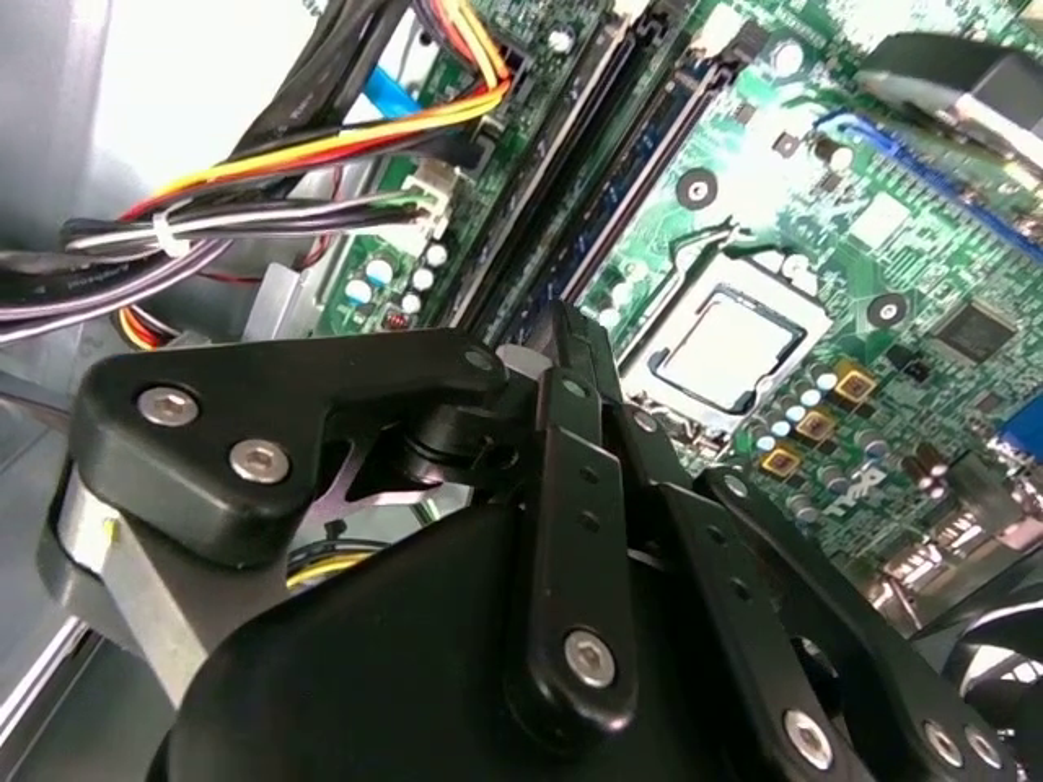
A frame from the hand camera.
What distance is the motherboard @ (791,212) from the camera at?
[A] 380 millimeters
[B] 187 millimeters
[B]
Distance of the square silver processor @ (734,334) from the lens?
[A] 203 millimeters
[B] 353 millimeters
[A]
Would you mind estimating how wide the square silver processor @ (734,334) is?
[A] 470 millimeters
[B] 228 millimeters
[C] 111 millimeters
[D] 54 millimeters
[D]
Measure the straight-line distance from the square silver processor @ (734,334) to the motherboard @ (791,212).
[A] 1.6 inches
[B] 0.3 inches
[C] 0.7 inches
[A]
